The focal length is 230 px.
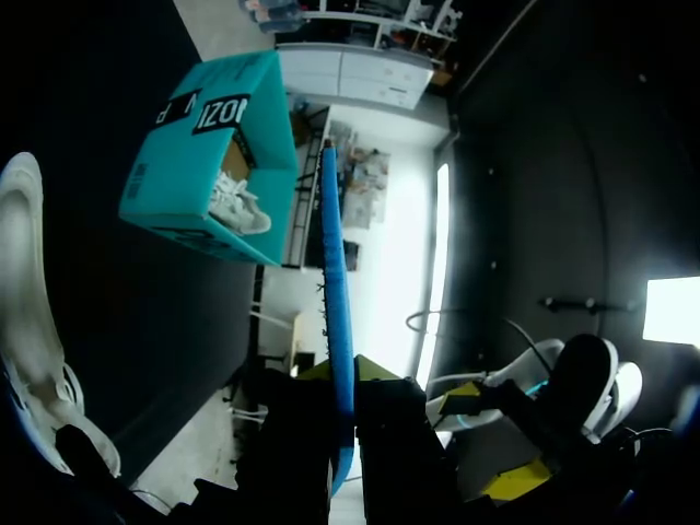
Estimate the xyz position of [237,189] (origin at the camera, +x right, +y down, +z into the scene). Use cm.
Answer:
(-19.5, -13.6, 34.5)

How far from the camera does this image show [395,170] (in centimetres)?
330.9

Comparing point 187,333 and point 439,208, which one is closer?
point 187,333

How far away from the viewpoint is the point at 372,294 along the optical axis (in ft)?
10.317

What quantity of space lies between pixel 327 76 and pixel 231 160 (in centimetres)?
272.5

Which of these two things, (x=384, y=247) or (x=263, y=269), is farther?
(x=384, y=247)

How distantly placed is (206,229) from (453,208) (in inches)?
122.73

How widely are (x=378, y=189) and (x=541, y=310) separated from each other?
8.835 feet

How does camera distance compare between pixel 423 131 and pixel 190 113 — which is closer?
pixel 190 113

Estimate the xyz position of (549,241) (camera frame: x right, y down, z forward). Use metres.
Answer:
(2.148, -0.305, 1.815)

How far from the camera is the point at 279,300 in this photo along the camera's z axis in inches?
117.29

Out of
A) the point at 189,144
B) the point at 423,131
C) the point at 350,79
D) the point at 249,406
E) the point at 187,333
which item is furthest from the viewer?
the point at 423,131

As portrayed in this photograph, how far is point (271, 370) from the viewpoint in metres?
2.039

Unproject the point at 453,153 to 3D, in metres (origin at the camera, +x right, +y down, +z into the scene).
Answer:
(1.538, -1.752, 2.947)

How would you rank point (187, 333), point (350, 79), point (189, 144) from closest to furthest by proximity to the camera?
point (189, 144)
point (187, 333)
point (350, 79)

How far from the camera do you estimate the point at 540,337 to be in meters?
1.780

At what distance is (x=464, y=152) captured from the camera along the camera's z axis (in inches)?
117.35

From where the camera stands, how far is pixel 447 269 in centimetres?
275.7

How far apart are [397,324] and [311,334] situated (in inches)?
48.03

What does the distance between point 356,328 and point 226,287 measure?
2.657 m

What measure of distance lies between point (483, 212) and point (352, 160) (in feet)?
6.971

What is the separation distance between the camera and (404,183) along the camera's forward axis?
3.324 metres

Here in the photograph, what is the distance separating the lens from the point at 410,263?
128.65 inches
